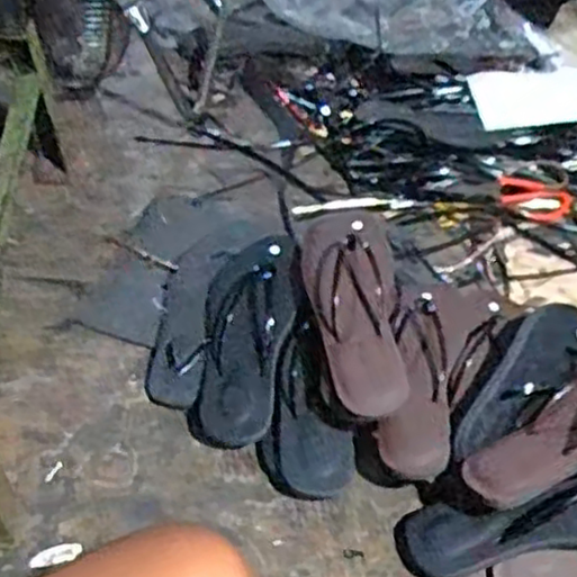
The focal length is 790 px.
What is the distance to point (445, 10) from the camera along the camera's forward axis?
139.0cm

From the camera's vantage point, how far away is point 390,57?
55.08 inches

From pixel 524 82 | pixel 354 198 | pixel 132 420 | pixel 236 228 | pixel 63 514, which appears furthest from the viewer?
pixel 524 82

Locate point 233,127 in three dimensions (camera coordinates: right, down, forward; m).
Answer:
(-0.090, -0.257, 1.292)

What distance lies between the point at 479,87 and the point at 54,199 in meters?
0.691

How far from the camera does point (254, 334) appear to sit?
85.2 cm

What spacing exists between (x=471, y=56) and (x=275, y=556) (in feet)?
3.033

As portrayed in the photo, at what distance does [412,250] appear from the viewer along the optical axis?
1091 millimetres

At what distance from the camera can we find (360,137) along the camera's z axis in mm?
1241

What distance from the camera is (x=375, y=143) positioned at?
122.5cm

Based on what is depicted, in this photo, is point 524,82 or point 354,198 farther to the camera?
point 524,82

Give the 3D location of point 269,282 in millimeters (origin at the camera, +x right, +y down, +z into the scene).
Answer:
(-22, -5, 880)

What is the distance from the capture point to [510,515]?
0.724 m

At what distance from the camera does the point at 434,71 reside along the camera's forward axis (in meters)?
1.334

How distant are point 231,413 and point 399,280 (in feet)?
0.803

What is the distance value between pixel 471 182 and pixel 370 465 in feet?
1.822

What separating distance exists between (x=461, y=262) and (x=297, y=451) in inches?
16.50

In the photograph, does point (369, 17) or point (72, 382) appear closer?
point (72, 382)

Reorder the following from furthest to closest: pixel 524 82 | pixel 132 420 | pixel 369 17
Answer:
pixel 369 17 > pixel 524 82 > pixel 132 420

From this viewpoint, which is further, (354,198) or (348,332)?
(354,198)

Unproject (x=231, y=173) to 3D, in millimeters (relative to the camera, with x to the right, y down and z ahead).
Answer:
(-86, -169, 1190)

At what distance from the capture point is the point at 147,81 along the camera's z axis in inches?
54.59

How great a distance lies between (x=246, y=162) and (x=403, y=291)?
1.391 feet
